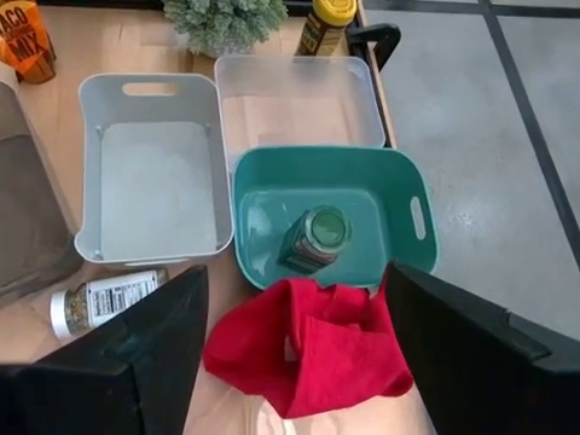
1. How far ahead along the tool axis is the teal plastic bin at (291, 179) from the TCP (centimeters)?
34.7 centimeters.
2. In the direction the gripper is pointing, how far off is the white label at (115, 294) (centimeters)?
22.0 centimeters.
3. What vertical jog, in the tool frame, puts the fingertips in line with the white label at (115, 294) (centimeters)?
13.8 centimeters down.
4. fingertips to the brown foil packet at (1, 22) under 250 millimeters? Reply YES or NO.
NO.
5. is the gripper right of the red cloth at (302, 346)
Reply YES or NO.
NO.
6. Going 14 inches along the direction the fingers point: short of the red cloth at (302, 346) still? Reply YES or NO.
NO.
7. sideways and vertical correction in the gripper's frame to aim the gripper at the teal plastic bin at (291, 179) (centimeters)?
2.9 centimeters right / 6.3 centimeters down.
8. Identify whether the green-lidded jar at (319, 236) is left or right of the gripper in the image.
Right.
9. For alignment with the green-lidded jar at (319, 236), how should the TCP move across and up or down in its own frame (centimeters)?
4.3 centimeters right / 7.9 centimeters down.
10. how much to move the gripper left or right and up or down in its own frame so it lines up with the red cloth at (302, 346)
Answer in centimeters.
2.7 centimeters right / 15.8 centimeters down.
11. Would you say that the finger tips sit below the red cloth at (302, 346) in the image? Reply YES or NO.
NO.
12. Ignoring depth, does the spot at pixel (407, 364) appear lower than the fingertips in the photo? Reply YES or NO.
YES.
